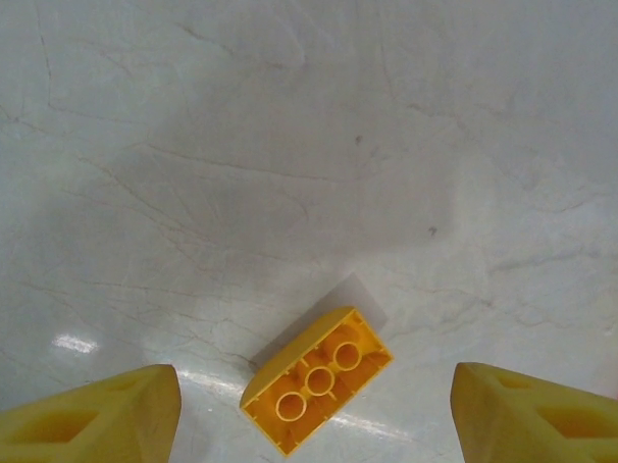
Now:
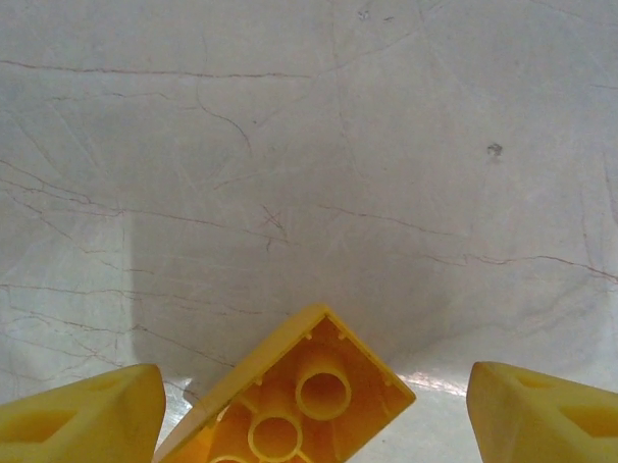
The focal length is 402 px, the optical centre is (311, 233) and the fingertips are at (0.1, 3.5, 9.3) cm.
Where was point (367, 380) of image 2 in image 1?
[370, 348]
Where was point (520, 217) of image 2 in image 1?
[443, 267]
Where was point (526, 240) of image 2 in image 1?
[445, 279]
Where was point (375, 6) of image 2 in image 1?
[379, 151]
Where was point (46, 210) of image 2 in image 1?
[180, 242]
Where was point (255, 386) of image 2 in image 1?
[313, 350]
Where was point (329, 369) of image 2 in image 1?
[351, 342]
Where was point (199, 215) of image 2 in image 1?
[274, 253]
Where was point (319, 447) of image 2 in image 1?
[340, 387]
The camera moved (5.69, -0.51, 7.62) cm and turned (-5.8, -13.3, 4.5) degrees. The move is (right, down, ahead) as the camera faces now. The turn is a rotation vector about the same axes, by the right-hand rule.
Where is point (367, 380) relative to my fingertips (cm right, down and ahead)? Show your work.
Match in image 1: (370, 348)
Lens distortion: small
Corrected for the turn = (370, 348) rotated by (5.8, 13.3, -4.5) degrees = (476, 302)
Parallax in x = 476 - 367 = 109 px
Pixels from centre = 476 - 311 = 165 px
Depth = (focal length * move right - pixels from centre * move ahead) / parallax = (402 * 5.69 - 165 * 7.62) / 109 = (2287.38 - 1257.3) / 109 = 1030.08 / 109 = 9.5 cm
Right of the camera = (x - centre x) * depth / focal length = (367 - 311) * 9.5 / 402 = 1.3 cm
Down from the camera = (y - centre y) * depth / focal length = (380 - 233) * 9.5 / 402 = 3.5 cm
From the fingertips = (right, down, depth) - fingertips = (1.3, 3.5, 9.5) - (0.1, 3.5, 9.3) = (1.2, 0.0, 0.2) cm
Would closing now pinch that exact spot? yes
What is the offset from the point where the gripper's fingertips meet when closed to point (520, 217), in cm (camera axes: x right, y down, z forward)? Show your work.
Match in image 1: (443, 267)
Lens distortion: small
Corrected for the turn = (443, 267) rotated by (5.8, 13.3, -4.5) degrees = (558, 212)
Parallax in x = 558 - 520 = 38 px
Pixels from centre = 558 - 311 = 247 px
Depth = (focal length * move right - pixels from centre * move ahead) / parallax = (402 * 5.69 - 247 * 7.62) / 38 = (2287.38 - 1882.14) / 38 = 405.24 / 38 = 10.7 cm
Right of the camera = (x - centre x) * depth / focal length = (520 - 311) * 10.7 / 402 = 5.6 cm
Down from the camera = (y - centre y) * depth / focal length = (217 - 233) * 10.7 / 402 = -0.4 cm
From the fingertips = (right, down, depth) - fingertips = (5.6, -0.4, 10.7) - (0.1, 3.5, 9.3) = (5.5, -3.9, 1.4) cm
Would closing now pinch that exact spot? no
